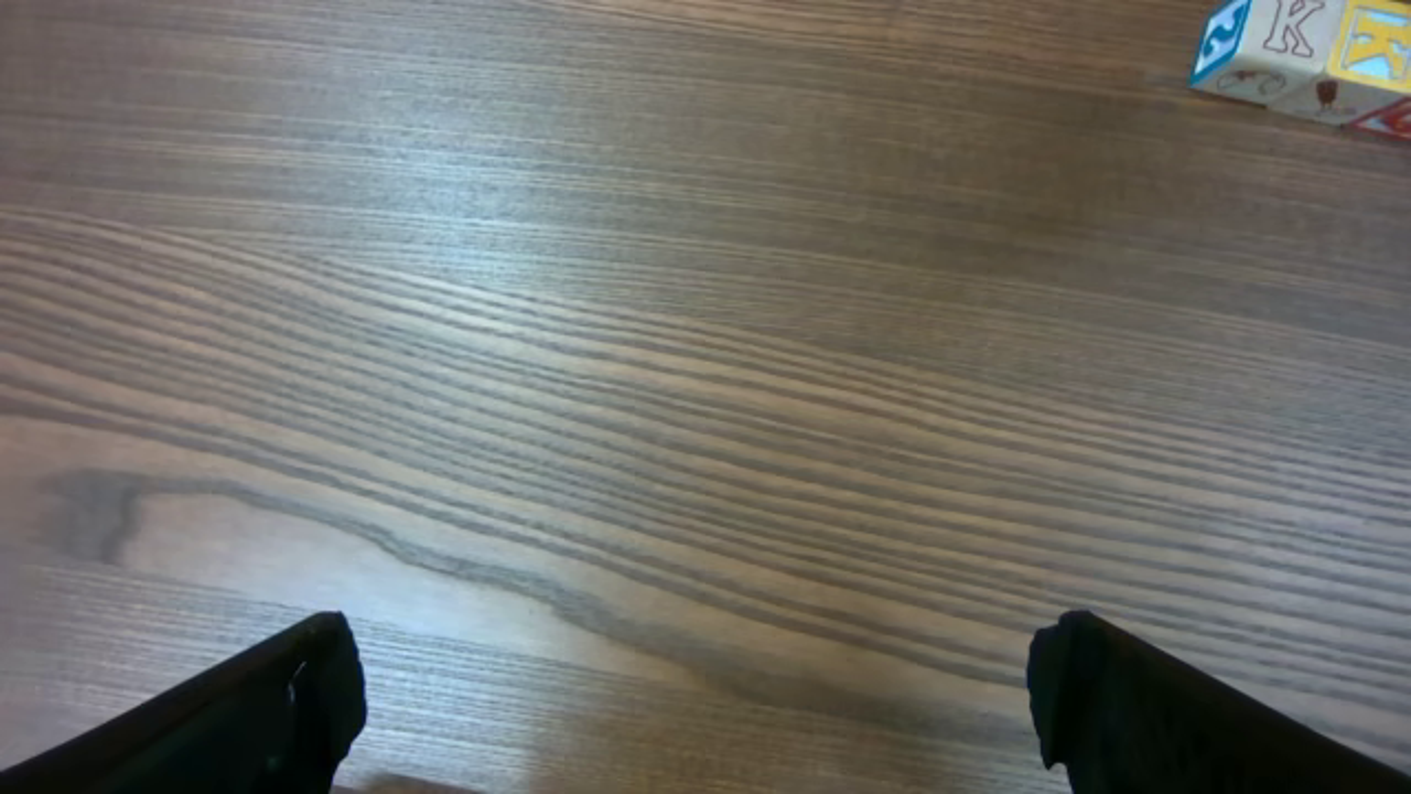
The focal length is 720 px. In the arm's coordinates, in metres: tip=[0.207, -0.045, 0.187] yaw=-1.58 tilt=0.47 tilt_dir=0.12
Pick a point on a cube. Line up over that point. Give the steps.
Cube: at (1266, 43)
Where the gripper would land: (737, 486)
Offset right in the image: about 0.187 m
Offset up in the image: about 0.162 m
Image right, in the arm's axes = (cos(yaw), sin(yaw)) = (cos(-1.58), sin(-1.58)) = (-0.009, -1.000)
Image up, in the arm's axes = (-sin(yaw), cos(yaw)) = (1.000, -0.009)
Move = offset right * image right + offset up * image up = 0.187 * (-0.009, -1.000) + 0.162 * (1.000, -0.009) = (0.160, -0.188) m
Target = tip + move = (0.207, -0.045) + (0.160, -0.188) = (0.367, -0.233) m
Length of the move = sqrt(0.160^2 + (-0.188)^2) = 0.247 m
Lined up already (within 0.02 m)? 0.247 >= 0.02, so no
